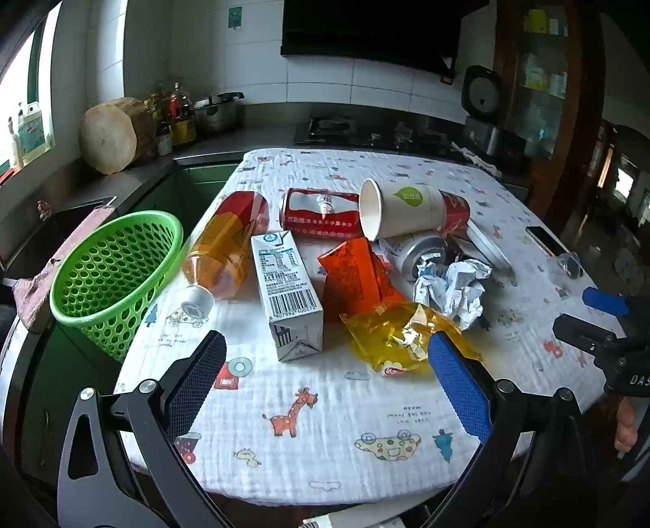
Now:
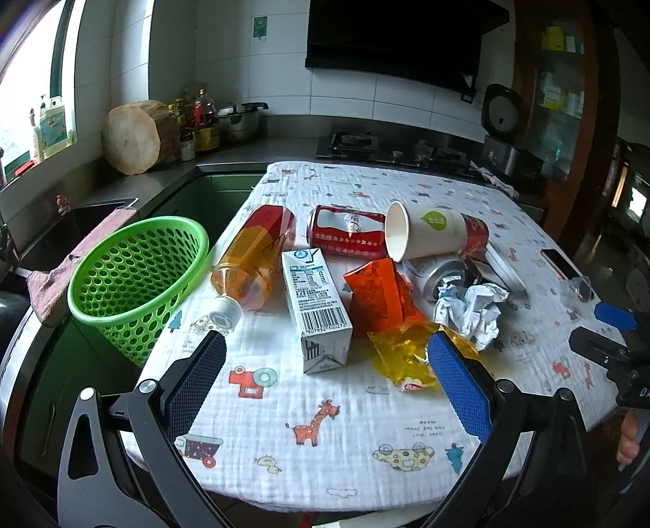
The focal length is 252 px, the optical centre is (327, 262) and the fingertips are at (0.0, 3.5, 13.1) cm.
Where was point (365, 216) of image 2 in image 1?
[339, 197]
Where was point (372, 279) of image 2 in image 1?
[346, 260]
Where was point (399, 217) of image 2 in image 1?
[372, 193]
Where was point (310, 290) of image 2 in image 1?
[279, 273]
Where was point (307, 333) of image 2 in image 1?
[275, 318]
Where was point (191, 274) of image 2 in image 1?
[166, 266]
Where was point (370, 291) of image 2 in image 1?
[344, 272]
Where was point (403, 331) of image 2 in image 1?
[381, 312]
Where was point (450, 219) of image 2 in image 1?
[426, 194]
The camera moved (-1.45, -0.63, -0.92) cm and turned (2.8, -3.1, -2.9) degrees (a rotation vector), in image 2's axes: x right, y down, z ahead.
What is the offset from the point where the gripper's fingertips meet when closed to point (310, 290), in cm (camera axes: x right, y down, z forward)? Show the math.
Match in image 1: (279, 273)
Lens distortion: small
Without the rotation = (279, 273) rotated by (-2.8, 3.1, 2.9) degrees = (292, 283)
Parallax in x = 292 - 310 = -18 px
Pixels from centre = 292 - 327 = -35 px
Depth = (focal length × move right - pixels from centre × move ahead) / parallax = (252 × (-1.45) - (-35) × (-0.92)) / (-18) = (-365.4 - 32.2) / (-18) = -397.6 / (-18) = 22.1 cm
Right of the camera = (x - centre x) × depth / focal length = (310 - 327) × 22.1 / 252 = -1.5 cm
Down from the camera = (y - centre y) × depth / focal length = (290 - 262) × 22.1 / 252 = 2.5 cm
From the fingertips = (right, down, depth) - fingertips = (-1.5, 2.5, 22.1) - (0.0, 3.5, 13.1) = (-1.5, -1.0, 9.0) cm
Would closing now pinch that exact spot? no
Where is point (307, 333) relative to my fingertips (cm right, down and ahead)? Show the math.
Match in image 1: (275, 318)
Lens distortion: small
Without the rotation = (275, 318) rotated by (-2.8, 3.1, 2.9) degrees = (285, 328)
Parallax in x = 285 - 307 = -22 px
Pixels from centre = 285 - 327 = -42 px
Depth = (focal length × move right - pixels from centre × move ahead) / parallax = (252 × (-1.45) - (-42) × (-0.92)) / (-22) = (-365.4 - 38.64) / (-22) = -404.04 / (-22) = 18.4 cm
Right of the camera ≈ -1.5 cm
Down from the camera ≈ 5.4 cm
From the fingertips = (right, down, depth) - fingertips = (-1.5, 5.4, 18.4) - (0.0, 3.5, 13.1) = (-1.5, 1.9, 5.3) cm
Would closing now pinch that exact spot? no
